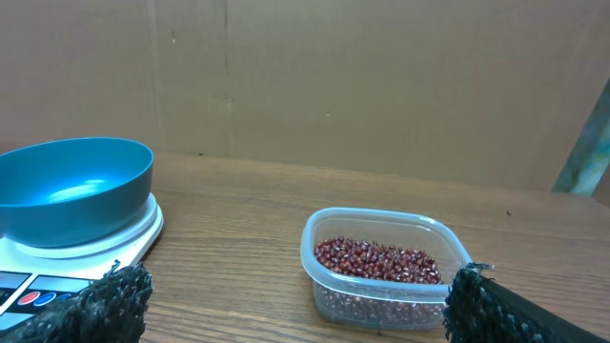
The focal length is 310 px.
Sweeping your eyes across from the right edge, would the blue bowl at (x=74, y=181) be seen after or before the midpoint?
1) before
2) after
2)
Moving sideways, through which edge could the blue bowl at (x=74, y=181) leave the frame after the shorter trip: right or left?
1) right
2) left
2)
